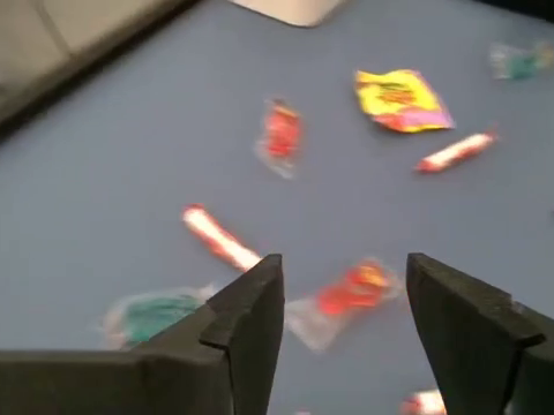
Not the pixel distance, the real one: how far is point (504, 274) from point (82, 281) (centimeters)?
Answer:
28.1cm.
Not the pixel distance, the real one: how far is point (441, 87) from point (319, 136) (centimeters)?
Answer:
14.5cm.
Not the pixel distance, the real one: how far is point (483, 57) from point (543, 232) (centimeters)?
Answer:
22.4cm.
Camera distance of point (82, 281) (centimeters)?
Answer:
24.9cm.
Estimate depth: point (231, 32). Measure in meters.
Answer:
0.414m.
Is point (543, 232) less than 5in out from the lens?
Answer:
No.
